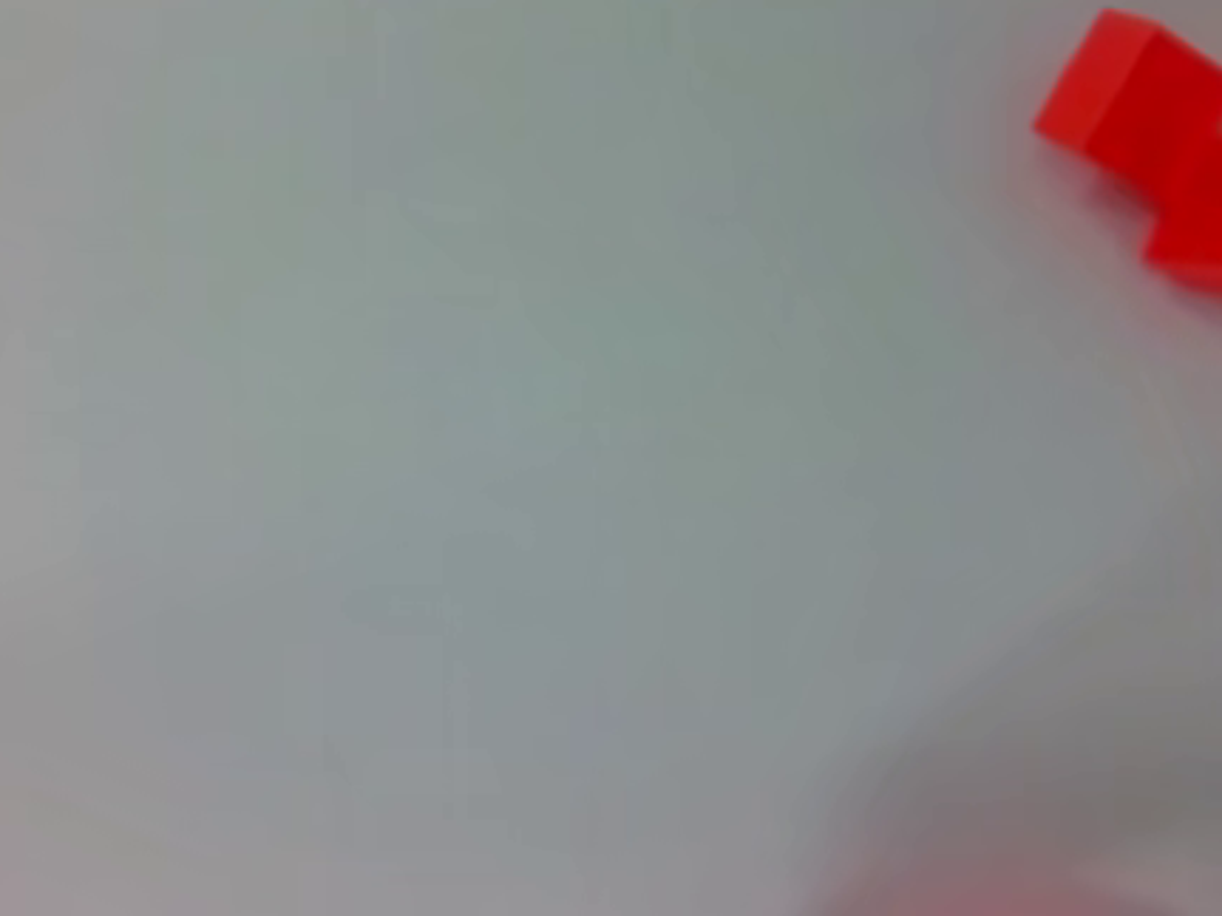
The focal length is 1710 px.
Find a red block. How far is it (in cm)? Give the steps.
Location: (1141, 97)
Edge pixels: (1100, 167), (1178, 38)
Size in pixels = sqrt((1178 - 1100)^2 + (167 - 38)^2) = 151 px
Actual size: about 1.6 cm
Distance from the camera = focal length * actual size / size in pixels = 1710 * 1.6 / 151 = 18.1 cm
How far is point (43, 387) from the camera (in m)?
0.223
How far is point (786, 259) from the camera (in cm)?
21.0
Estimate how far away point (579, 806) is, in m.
0.205
